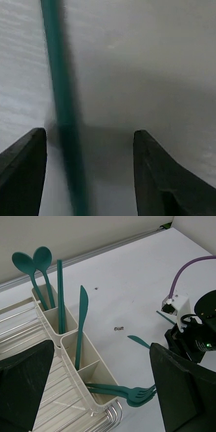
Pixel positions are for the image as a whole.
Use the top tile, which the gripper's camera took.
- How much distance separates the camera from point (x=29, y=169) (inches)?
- About 4.6 inches from the camera.
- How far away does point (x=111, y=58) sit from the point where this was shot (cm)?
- The camera is 14.1 centimetres from point (x=111, y=58).
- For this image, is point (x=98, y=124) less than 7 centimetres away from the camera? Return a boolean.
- False
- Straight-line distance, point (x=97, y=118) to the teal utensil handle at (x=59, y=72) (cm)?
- Looks like 2.3 centimetres.
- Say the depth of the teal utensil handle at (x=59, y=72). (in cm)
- Maybe 14.4 centimetres.
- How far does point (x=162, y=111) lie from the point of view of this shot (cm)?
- 14.6 centimetres, roughly.
